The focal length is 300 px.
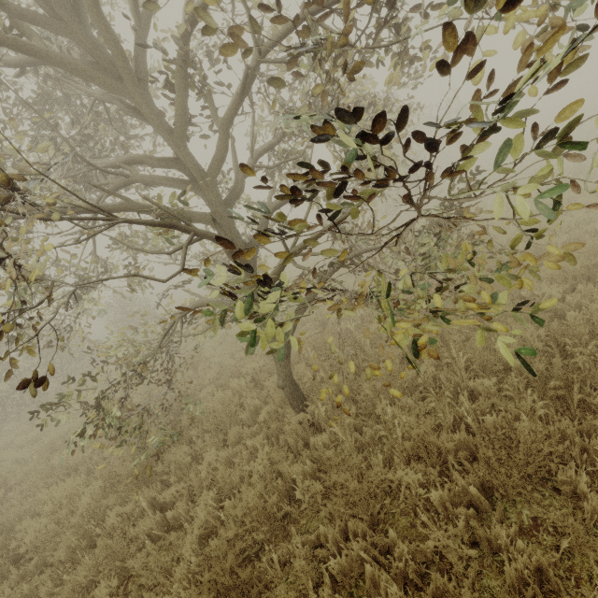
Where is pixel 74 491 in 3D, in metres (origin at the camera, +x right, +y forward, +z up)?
(-4.19, 5.58, -3.60)

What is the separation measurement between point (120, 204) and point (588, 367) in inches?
240

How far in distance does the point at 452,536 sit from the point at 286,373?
2.85 metres

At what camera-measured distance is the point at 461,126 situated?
120cm

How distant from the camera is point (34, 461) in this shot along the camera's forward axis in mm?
8156

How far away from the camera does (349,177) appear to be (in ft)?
4.81

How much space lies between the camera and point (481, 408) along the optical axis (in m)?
4.01

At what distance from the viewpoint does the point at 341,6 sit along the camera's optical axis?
279cm

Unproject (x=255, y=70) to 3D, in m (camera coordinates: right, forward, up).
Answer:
(-0.50, 3.42, 2.61)

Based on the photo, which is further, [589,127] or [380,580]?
[589,127]

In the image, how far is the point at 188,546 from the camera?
12.1 ft

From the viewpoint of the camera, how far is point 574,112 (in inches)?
53.6

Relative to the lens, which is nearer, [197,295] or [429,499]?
[429,499]

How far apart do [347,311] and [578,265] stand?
19.8 ft

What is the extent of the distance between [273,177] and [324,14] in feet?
12.8

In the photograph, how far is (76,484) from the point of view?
5688 millimetres

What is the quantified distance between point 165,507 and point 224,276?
5.23 meters

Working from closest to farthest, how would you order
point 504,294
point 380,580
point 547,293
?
point 504,294, point 380,580, point 547,293

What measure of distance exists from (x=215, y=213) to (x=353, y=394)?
3.84 m

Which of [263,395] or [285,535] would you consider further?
[263,395]

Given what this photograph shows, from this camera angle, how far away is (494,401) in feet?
12.7

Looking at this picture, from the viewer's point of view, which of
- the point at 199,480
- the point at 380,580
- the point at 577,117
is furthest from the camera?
the point at 199,480
